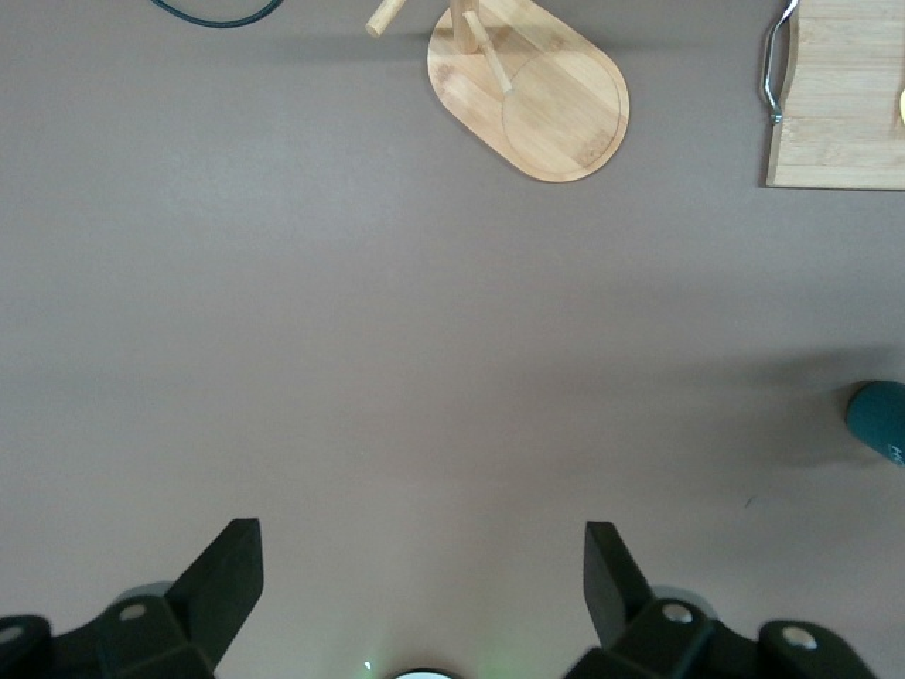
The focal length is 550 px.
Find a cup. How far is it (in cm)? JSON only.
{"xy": [880, 420], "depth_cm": 56.3}
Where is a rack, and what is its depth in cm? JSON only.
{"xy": [552, 106], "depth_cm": 55.4}
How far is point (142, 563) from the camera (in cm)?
68.9
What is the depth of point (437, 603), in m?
0.687
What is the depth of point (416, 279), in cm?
60.4
